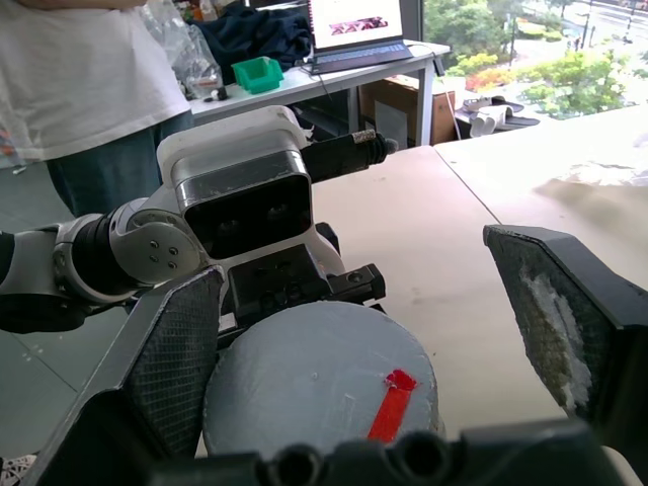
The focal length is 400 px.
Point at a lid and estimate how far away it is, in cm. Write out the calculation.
Location: (319, 389)
Edges: (206, 394), (429, 361)
Size in pixels = sqrt((429 - 206)^2 + (394 - 361)^2) = 225 px
True size: about 4.8 cm
Distance = focal length * true size / size in pixels = 400 * 4.8 / 225 = 8.5 cm
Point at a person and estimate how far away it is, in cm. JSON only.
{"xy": [92, 71], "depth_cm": 83.9}
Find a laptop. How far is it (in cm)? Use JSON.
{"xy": [354, 24], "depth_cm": 141.0}
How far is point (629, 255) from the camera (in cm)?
37.0
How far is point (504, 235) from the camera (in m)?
0.090
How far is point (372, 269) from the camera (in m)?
0.167
